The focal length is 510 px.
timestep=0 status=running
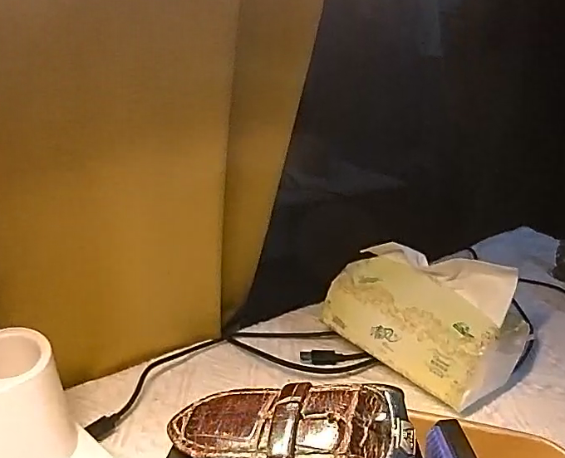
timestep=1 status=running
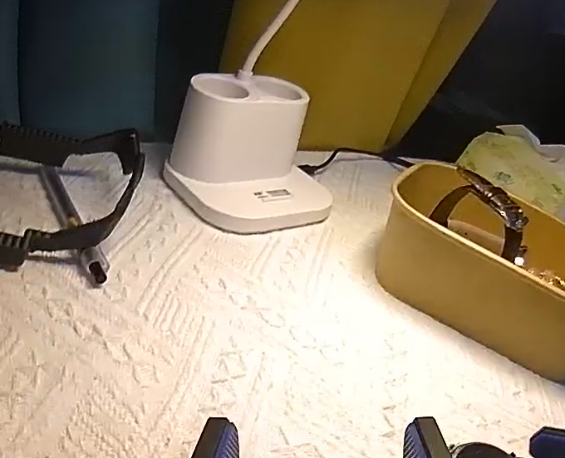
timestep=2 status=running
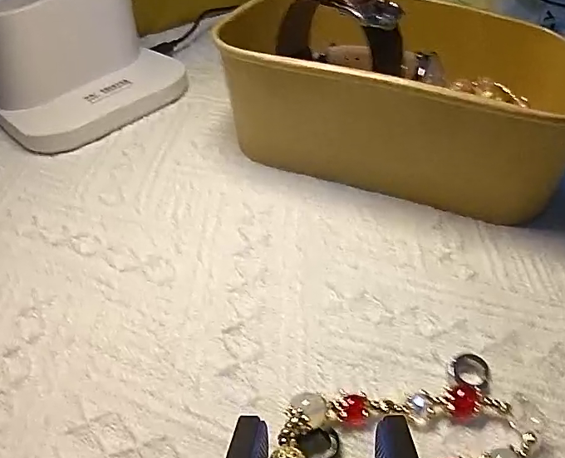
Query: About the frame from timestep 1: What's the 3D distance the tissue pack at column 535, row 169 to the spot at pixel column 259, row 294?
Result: 292 millimetres
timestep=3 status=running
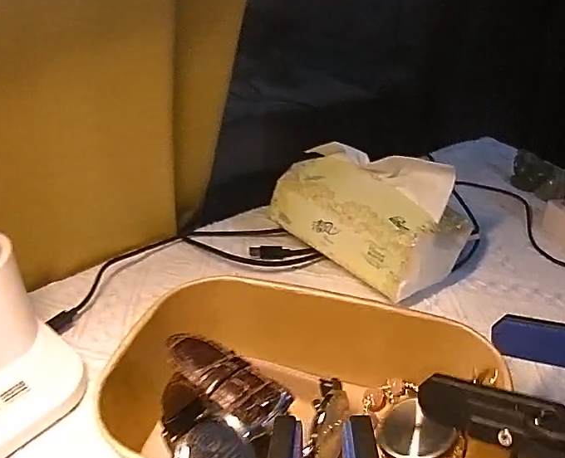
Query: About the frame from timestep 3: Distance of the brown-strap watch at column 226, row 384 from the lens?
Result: 161 millimetres
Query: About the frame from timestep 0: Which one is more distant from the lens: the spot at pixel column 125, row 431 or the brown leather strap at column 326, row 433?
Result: The spot at pixel column 125, row 431
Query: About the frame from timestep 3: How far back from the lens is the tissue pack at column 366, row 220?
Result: 315 millimetres
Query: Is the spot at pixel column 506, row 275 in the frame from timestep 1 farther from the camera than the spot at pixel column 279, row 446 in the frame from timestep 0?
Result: Yes
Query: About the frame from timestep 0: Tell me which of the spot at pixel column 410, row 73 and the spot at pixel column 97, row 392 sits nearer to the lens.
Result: The spot at pixel column 97, row 392
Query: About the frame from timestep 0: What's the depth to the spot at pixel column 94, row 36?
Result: 225 millimetres
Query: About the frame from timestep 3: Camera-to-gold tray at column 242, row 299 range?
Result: 253 millimetres
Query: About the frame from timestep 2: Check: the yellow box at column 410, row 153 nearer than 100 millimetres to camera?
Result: No
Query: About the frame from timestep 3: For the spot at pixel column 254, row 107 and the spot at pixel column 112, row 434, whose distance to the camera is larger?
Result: The spot at pixel column 254, row 107
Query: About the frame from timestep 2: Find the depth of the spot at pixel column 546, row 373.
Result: 142 millimetres
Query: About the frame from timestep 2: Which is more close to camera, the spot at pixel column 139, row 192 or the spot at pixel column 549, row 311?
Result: The spot at pixel column 549, row 311
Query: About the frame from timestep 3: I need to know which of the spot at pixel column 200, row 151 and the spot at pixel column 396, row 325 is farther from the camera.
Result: The spot at pixel column 200, row 151
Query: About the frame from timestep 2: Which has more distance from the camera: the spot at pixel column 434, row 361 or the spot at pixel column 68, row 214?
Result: The spot at pixel column 68, row 214
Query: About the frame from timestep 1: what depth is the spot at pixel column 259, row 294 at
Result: 263 millimetres
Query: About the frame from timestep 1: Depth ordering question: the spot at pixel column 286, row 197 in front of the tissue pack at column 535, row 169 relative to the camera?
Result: Yes
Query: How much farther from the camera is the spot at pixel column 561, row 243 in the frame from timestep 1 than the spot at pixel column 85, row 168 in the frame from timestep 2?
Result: 97 millimetres
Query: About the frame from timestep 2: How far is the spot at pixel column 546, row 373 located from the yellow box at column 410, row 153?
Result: 93 millimetres
